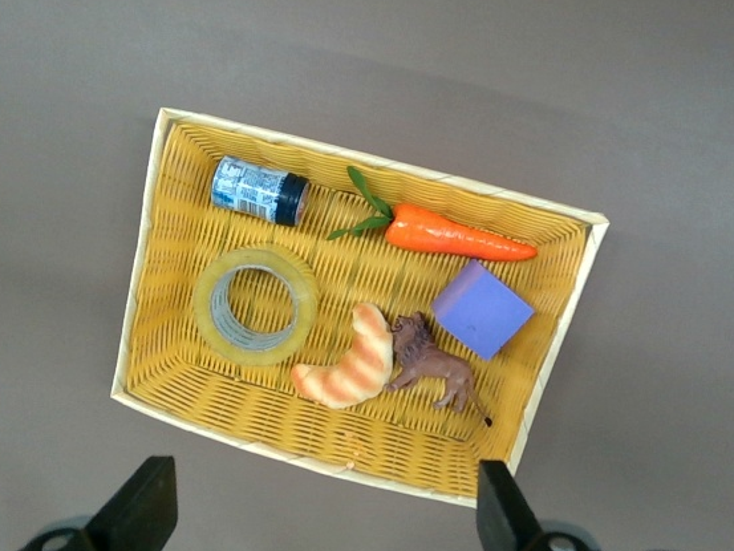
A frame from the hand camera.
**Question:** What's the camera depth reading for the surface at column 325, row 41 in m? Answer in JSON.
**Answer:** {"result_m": 0.477}

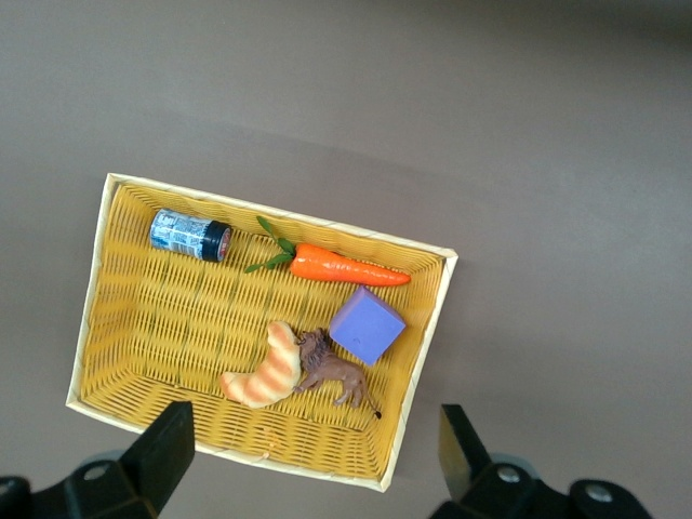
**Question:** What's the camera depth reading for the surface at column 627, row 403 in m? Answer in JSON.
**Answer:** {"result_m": 0.529}

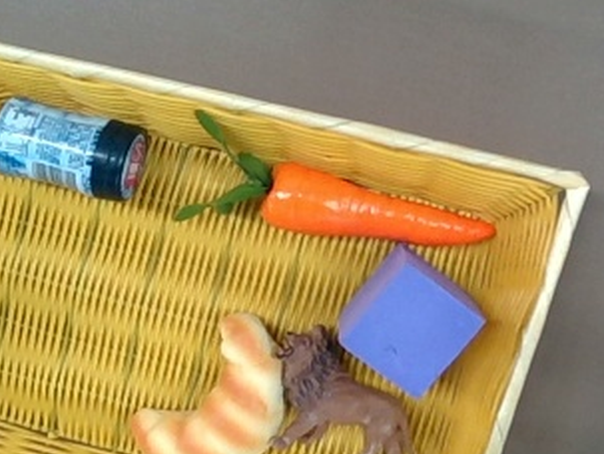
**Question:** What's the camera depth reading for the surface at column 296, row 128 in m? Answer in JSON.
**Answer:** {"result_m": 0.428}

